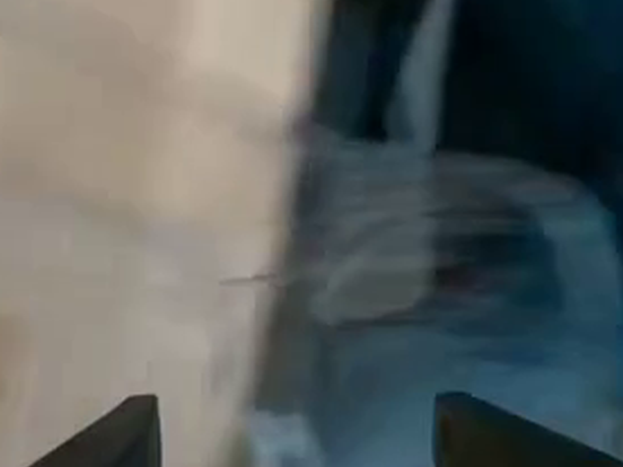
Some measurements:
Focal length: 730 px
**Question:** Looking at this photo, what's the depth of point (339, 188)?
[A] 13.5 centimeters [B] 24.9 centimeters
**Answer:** B

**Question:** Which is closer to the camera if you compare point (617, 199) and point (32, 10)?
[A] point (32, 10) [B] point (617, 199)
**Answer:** A

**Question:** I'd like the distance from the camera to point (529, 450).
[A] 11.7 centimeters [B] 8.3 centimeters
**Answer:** B

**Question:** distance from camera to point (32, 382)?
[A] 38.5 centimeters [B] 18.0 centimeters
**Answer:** B

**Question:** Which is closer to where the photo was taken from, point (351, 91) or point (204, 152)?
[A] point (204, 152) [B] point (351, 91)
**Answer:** A

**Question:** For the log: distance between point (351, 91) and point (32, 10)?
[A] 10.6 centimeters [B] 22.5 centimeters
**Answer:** A

